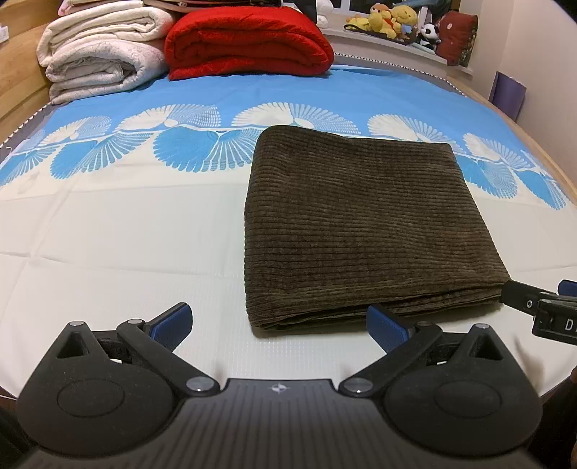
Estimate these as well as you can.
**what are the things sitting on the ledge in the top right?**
stuffed toys

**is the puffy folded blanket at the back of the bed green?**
no, it's red

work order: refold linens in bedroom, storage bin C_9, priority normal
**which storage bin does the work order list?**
the work order lists storage bin C_9.

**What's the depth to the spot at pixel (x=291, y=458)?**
It's roughly 3.7 centimeters from the lens.

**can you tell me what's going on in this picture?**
a black gripper with blue-tipped fingers is in front of a folded dark brown ribbed cloth on a bed, with folded blankets and stuffed toys at the back.

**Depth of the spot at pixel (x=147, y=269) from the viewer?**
Looks like 27.4 centimeters.

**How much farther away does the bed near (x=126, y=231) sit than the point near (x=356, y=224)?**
About 4.1 centimeters.

